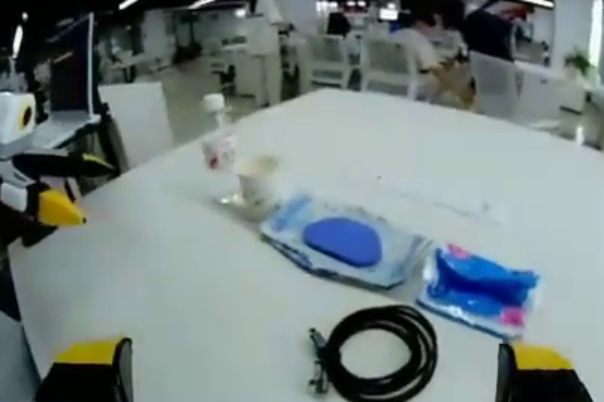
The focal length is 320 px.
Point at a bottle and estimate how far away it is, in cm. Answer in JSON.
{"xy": [219, 144], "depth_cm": 46.1}
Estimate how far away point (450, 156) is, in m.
0.626
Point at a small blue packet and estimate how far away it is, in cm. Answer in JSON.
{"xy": [488, 296], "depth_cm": 30.2}
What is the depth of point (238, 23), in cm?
460.1
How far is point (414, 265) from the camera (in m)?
0.348
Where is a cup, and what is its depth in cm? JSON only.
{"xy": [265, 174], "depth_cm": 42.4}
